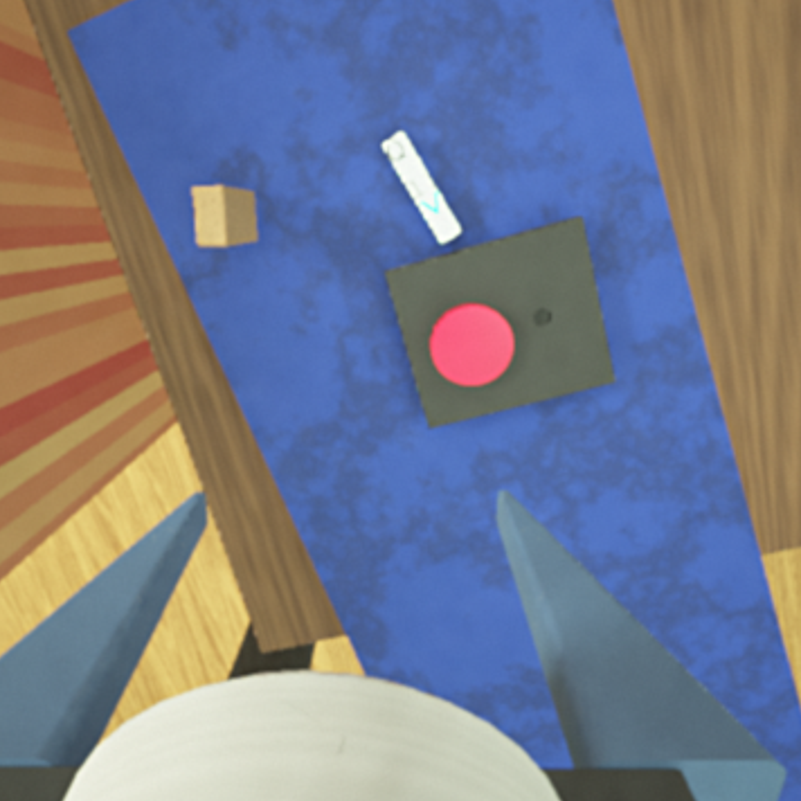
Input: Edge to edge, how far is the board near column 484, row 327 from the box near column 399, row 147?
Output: 0.2 in.
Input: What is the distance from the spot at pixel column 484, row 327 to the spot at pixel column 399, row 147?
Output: 3.6 in.
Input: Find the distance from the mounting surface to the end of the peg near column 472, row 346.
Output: 0.3 in.
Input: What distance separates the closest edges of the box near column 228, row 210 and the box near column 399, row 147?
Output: 2.6 in.
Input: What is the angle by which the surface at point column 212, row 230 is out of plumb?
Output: 88°.
